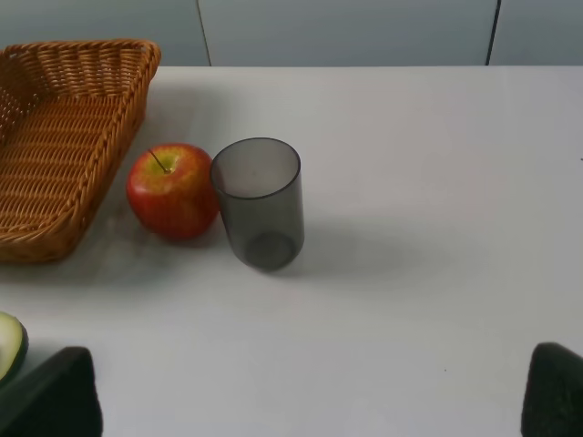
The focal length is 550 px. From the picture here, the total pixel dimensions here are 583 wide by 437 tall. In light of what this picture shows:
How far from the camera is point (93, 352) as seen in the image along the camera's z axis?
41.9 centimetres

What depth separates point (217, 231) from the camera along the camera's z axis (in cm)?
49.3

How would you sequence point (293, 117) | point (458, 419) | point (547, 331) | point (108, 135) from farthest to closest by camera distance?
point (293, 117) > point (108, 135) > point (547, 331) > point (458, 419)

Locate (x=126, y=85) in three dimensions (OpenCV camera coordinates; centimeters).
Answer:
(-18.4, -15.4, 62.4)

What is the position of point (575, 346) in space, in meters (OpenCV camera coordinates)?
(0.202, 0.088, 0.392)

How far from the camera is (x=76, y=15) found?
0.804 metres

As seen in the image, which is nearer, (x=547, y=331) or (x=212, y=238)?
(x=547, y=331)

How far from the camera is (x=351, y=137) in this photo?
1.861ft

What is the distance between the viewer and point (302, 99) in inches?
24.37

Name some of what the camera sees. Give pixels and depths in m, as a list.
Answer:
- apple (174,190): 0.441 m
- worktop (437,182): 0.513 m
- cup (257,203): 0.387 m

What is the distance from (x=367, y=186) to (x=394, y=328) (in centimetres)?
15.4

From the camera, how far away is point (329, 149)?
55.7 cm

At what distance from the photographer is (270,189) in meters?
0.461

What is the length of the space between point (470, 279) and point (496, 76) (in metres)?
0.290

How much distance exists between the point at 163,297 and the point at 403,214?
0.719 feet

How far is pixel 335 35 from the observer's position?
0.770 meters

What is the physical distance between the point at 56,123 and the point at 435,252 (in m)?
0.422

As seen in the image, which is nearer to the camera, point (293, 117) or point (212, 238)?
point (212, 238)
